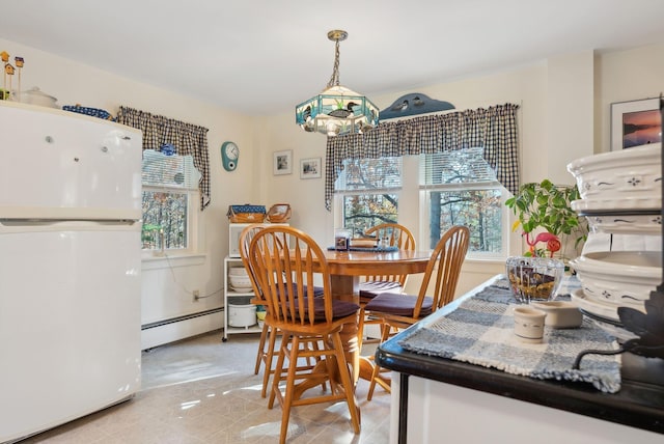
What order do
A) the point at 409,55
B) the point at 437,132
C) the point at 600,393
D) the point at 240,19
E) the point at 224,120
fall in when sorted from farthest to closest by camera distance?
the point at 224,120, the point at 437,132, the point at 409,55, the point at 240,19, the point at 600,393

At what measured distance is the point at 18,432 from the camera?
1.85 metres

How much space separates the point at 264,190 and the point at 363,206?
1279mm

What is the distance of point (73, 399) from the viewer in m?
2.04

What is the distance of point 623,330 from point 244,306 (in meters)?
3.47

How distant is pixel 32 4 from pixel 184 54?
2.93 ft

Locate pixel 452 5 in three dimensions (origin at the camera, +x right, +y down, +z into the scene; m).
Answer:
(0.69, -1.24, 2.18)

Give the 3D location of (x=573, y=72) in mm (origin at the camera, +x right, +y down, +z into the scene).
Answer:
(1780, -1106, 2816)

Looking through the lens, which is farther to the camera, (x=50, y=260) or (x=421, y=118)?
(x=421, y=118)

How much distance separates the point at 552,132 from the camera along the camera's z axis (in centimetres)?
288

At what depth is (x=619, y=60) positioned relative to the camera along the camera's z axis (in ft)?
9.11

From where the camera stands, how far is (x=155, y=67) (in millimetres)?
3062

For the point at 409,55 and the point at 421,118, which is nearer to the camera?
the point at 409,55

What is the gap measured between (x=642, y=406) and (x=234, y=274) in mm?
3546

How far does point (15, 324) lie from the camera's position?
6.07 ft

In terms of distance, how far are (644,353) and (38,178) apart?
2403mm

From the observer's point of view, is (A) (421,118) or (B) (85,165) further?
(A) (421,118)

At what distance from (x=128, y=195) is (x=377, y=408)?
6.45 ft

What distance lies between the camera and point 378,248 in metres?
2.70

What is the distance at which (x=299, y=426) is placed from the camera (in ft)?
6.75

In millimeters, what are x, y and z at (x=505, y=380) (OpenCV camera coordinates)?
(236, 215, 518)

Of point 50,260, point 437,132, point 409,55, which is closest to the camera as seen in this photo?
point 50,260

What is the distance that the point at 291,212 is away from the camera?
13.7 feet
